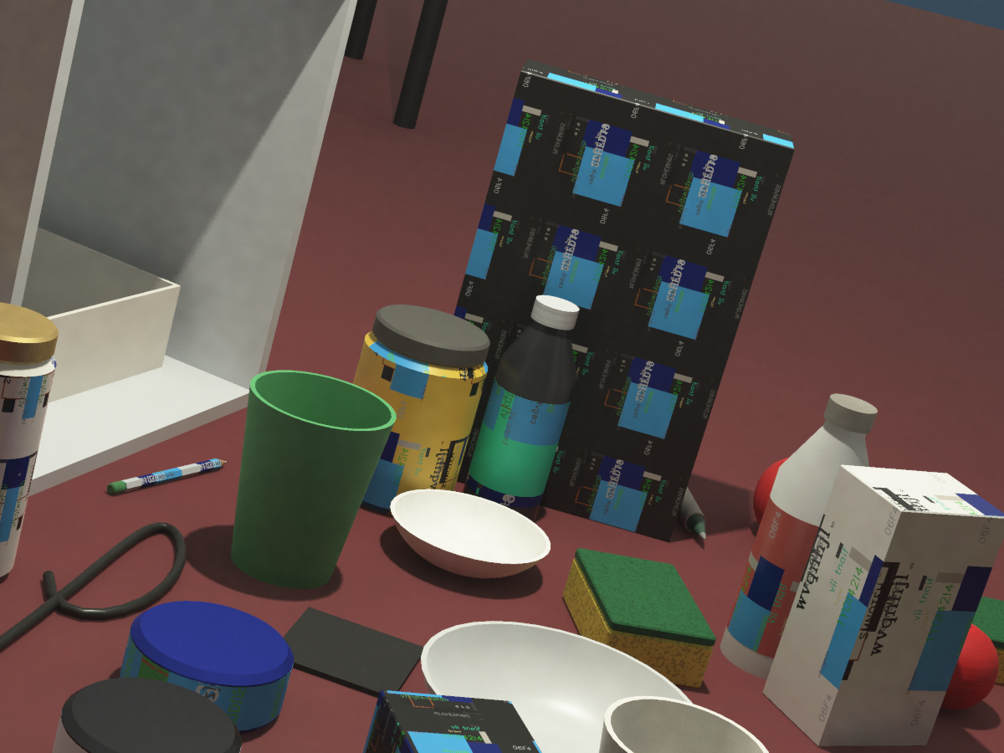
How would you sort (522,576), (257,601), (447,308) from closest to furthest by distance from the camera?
(257,601)
(522,576)
(447,308)

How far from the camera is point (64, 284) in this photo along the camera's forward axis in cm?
151.0

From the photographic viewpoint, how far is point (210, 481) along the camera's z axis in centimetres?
134.9

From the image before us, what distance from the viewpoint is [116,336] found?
55.87 inches

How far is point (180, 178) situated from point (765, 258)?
1059 millimetres

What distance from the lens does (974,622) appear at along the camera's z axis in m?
1.39

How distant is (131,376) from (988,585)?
25.63 inches

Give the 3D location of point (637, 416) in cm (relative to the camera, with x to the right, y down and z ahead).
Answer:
(9.4, 2.7, 144.1)

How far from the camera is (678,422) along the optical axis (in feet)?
4.72

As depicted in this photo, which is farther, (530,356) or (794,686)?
(530,356)

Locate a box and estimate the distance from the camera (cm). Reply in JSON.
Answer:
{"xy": [883, 607], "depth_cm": 119.7}

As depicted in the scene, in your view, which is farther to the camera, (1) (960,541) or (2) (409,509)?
(2) (409,509)

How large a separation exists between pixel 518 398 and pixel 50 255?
375 mm

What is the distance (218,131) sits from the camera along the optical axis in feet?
4.81

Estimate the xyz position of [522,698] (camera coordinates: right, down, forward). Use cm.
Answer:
(1.1, 17.9, 115.8)

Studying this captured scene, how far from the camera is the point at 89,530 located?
4.039 ft

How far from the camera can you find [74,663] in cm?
107.5

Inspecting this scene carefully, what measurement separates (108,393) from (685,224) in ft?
1.34
